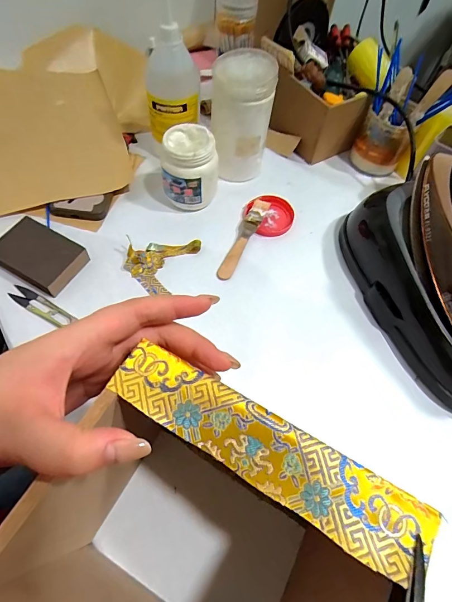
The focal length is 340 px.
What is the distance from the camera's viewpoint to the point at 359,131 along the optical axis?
0.555 m

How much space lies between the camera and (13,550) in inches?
6.12

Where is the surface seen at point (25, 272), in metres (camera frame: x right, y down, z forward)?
(-0.242, -0.034, 0.408)

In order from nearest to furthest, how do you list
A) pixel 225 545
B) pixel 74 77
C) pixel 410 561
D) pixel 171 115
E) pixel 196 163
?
pixel 410 561
pixel 225 545
pixel 196 163
pixel 171 115
pixel 74 77

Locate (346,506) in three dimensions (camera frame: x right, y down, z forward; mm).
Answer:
(60, 102, 167)

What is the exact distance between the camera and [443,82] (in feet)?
1.472

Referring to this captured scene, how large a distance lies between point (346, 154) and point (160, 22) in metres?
0.347

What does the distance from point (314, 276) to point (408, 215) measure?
12.9 centimetres

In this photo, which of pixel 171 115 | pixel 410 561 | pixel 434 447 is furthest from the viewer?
pixel 171 115

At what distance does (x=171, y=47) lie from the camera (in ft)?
1.412

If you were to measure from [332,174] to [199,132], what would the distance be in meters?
0.236

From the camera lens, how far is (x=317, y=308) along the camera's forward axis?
1.410ft

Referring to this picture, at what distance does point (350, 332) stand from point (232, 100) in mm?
324

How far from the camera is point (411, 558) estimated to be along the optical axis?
157 mm

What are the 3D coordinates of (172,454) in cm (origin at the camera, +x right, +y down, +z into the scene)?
(-5.4, 15.5, 33.9)

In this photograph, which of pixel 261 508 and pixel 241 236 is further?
pixel 241 236

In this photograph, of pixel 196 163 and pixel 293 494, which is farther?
pixel 196 163

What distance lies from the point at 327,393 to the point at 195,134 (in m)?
0.378

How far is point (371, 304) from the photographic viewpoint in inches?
16.56

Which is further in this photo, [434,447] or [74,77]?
[74,77]

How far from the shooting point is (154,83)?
19.17 inches

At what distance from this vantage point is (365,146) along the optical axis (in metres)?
0.535

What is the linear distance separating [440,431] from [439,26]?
1300 millimetres
